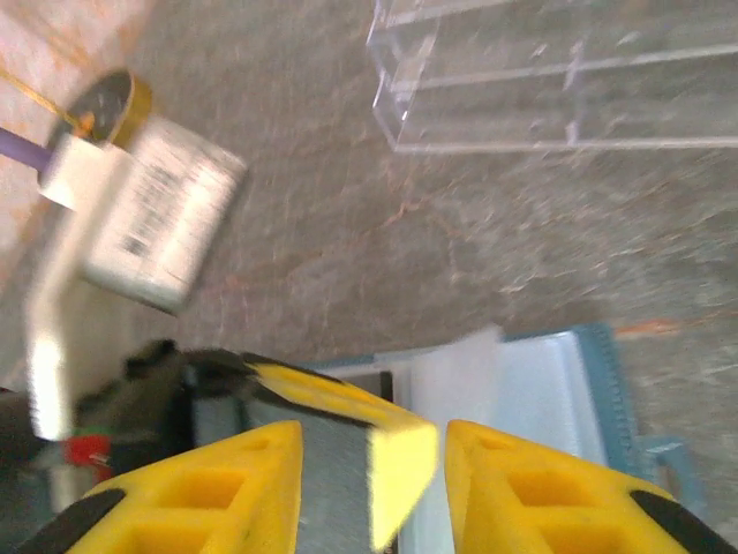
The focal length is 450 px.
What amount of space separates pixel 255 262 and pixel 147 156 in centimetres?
18.6

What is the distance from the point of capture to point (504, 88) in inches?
9.49

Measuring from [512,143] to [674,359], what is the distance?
0.123 metres

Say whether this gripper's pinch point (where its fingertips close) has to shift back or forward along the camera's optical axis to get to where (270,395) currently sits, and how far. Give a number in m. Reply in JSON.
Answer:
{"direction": "forward", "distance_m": 0.028}

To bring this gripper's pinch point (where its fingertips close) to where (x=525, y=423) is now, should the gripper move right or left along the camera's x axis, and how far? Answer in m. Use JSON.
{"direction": "right", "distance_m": 0.057}

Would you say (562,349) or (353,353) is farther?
(353,353)

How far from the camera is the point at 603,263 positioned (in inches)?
7.25

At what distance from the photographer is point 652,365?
0.162 m

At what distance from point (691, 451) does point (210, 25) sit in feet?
1.705

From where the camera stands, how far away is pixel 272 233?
28.9 centimetres

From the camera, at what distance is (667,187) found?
18.3cm

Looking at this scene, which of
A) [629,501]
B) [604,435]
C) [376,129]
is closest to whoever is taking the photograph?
[629,501]

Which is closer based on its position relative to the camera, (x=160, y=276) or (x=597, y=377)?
(x=160, y=276)

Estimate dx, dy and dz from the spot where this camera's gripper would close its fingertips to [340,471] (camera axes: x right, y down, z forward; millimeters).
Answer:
(-9, 17, 24)

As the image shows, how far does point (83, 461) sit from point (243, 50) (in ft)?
1.306

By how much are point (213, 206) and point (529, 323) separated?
13.8 cm

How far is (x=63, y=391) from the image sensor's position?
103mm

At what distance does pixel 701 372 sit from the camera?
0.154 meters

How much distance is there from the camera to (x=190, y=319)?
0.297 metres

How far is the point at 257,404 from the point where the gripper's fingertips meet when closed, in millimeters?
36

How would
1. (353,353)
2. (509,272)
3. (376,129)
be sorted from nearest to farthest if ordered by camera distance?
(509,272) < (353,353) < (376,129)

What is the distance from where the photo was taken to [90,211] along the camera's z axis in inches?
3.94

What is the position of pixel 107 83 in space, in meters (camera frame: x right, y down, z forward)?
(-0.287, -0.204, 0.482)

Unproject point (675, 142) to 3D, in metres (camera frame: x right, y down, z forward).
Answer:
(0.127, -0.055, 0.188)

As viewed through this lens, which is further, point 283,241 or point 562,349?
point 283,241

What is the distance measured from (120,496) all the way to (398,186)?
0.697ft

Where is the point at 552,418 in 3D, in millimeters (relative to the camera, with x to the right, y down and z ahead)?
(67, 54, 167)
